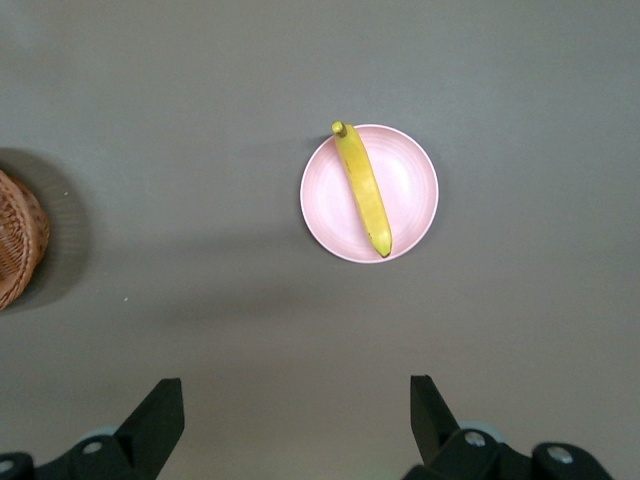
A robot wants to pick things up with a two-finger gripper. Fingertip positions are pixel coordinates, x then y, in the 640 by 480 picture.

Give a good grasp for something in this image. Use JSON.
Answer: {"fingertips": [[346, 200], [384, 187]]}

